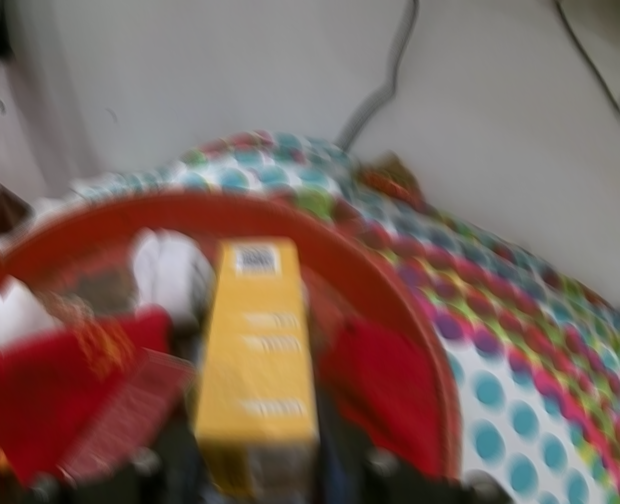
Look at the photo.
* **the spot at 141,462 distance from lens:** 0.061 m.
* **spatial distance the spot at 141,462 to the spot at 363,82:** 0.519 m.
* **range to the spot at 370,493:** 0.062 m.
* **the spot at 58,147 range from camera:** 0.815 m.
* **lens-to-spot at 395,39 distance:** 0.404 m.
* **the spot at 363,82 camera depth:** 0.466 m.
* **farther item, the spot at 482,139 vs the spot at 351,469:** The spot at 482,139.
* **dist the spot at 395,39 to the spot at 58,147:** 0.962 m.
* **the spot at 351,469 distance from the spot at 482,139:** 0.485 m.
